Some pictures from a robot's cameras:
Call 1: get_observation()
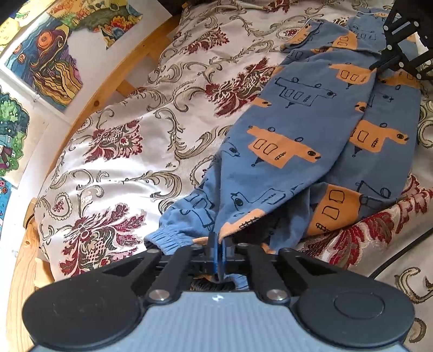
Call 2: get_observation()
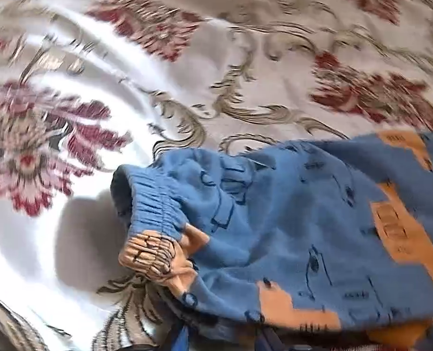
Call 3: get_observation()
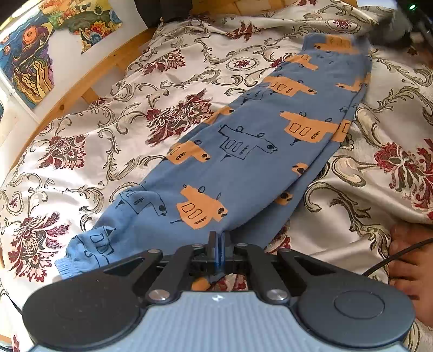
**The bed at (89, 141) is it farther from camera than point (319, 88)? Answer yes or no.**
yes

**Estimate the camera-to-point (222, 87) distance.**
I'd estimate 383 mm.

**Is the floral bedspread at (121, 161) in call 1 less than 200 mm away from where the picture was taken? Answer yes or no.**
no

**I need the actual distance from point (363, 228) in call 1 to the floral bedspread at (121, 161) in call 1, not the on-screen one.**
Straight line: 401 mm.

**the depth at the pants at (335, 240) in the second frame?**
I'd estimate 212 mm.

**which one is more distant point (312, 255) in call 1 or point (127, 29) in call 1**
Point (127, 29) in call 1, it's more distant.

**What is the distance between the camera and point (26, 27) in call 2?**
Depth: 349 mm.

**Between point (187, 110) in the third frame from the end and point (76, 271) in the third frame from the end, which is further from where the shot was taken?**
It's point (187, 110) in the third frame from the end.

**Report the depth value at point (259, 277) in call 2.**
Approximately 177 mm.

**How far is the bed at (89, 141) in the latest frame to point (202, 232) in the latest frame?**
Looks like 370 mm.

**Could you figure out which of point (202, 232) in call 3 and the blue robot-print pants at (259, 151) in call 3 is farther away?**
Farther: the blue robot-print pants at (259, 151) in call 3

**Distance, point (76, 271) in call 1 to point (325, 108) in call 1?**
About 387 mm apart.

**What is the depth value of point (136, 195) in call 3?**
That's 242 mm.

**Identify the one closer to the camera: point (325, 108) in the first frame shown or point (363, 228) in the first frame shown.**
Point (363, 228) in the first frame shown sits closer.

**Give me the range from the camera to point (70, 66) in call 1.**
Close to 474 mm.

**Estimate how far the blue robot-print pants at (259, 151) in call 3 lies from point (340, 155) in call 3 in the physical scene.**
Roughly 97 mm.

